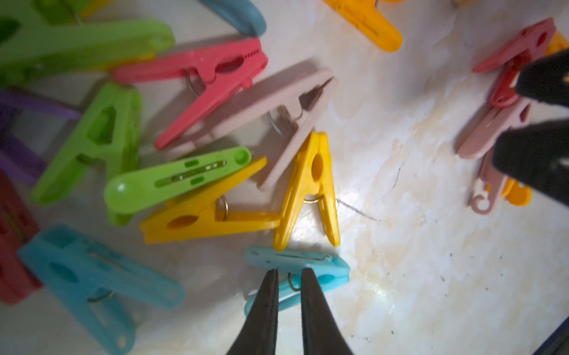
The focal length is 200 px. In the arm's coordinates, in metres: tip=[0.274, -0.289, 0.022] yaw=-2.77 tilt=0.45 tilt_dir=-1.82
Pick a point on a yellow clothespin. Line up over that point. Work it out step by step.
Yellow clothespin: at (311, 178)
Where the gripper would land: (282, 276)
Gap right in the picture ≈ 0.012 m
Gap up in the picture ≈ 0.048 m
Picture right, in the arm's axes = (cos(yaw), sin(yaw)) = (cos(-2.77), sin(-2.77)) = (-0.932, -0.363)
Picture up, in the arm's axes = (-sin(yaw), cos(yaw)) = (0.363, -0.932)
Move = gap right × picture right + gap up × picture up = 0.012 × (-0.932, -0.363) + 0.048 × (0.363, -0.932) = (0.006, -0.049) m
Goal = tip + move = (0.274, -0.289) + (0.006, -0.049) = (0.280, -0.338) m
Length of the move = √(0.006² + (-0.049)²) = 0.049 m
Lined up before the move (within 0.02 m)? 0.049 ≥ 0.02, so no
